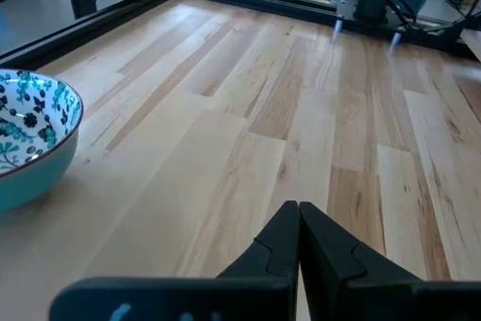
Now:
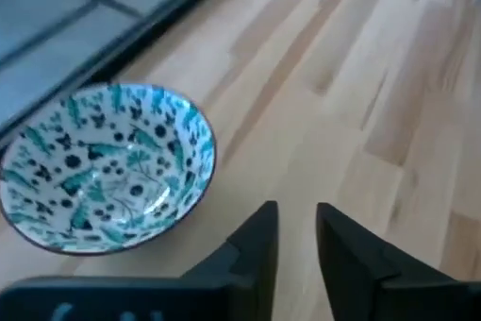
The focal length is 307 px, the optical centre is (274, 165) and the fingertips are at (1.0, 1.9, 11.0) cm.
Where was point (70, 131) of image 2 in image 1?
out of view
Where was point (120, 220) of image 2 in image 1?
out of view
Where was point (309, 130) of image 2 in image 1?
[196, 121]
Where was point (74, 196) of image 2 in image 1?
out of view
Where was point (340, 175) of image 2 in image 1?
[227, 150]
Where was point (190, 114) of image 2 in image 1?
[58, 91]
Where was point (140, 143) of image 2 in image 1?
[6, 135]
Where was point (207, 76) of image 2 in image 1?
[94, 88]
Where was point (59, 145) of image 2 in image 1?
out of view
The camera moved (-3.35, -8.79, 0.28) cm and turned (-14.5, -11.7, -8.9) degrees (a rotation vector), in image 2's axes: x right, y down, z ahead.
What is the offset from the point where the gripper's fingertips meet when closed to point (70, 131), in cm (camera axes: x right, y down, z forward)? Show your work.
Match in image 1: out of view, so can't triangulate
Depth ~ 20.6 cm
Right of the camera ~ -13.9 cm
Down from the camera ~ -2.3 cm
From the fingertips = (right, down, depth) - fingertips = (-13.9, -2.3, 20.6) - (1.0, 1.9, 11.0) = (-14.9, -4.2, 9.6) cm
Between the fingers? no
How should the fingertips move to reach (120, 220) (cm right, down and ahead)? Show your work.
Match in image 1: out of view, so can't triangulate
Depth ~ 20.8 cm
Right of the camera ~ -10.6 cm
Down from the camera ~ 3.7 cm
From the fingertips = (right, down, depth) - fingertips = (-10.6, 3.7, 20.8) - (1.0, 1.9, 11.0) = (-11.6, 1.8, 9.8) cm
Between the fingers? no
